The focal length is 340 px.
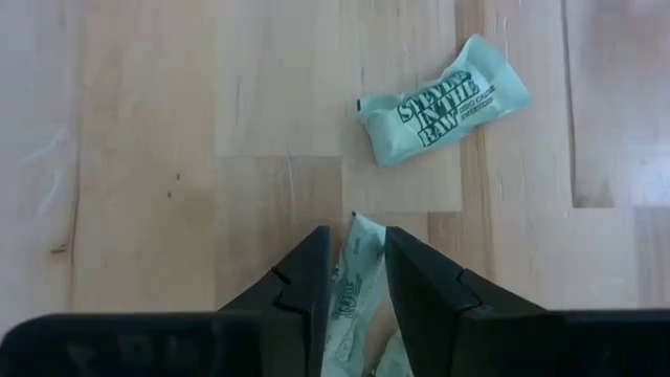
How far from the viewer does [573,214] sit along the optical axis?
0.415 ft

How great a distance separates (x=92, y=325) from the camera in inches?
1.38

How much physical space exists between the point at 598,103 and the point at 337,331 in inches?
5.09

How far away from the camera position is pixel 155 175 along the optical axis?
0.114 meters

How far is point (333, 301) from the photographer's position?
0.109 m

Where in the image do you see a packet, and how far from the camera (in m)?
(349, 285), 0.109 m

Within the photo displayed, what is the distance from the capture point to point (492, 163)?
0.125 meters

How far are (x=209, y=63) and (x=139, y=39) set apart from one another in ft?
0.081

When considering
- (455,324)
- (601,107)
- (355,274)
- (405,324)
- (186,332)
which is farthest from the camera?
(601,107)

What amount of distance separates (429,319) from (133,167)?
102 millimetres

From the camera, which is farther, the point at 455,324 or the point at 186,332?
the point at 455,324

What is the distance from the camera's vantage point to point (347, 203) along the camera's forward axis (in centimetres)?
11.9

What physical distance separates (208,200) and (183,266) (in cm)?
2.3

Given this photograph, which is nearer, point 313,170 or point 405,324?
point 405,324

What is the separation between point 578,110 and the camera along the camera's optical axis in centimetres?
12.9

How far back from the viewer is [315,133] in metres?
0.119

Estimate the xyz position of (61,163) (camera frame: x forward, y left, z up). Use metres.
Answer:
(0.111, 0.089, 0.008)

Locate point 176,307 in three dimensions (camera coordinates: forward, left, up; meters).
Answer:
(0.112, 0.052, -0.040)
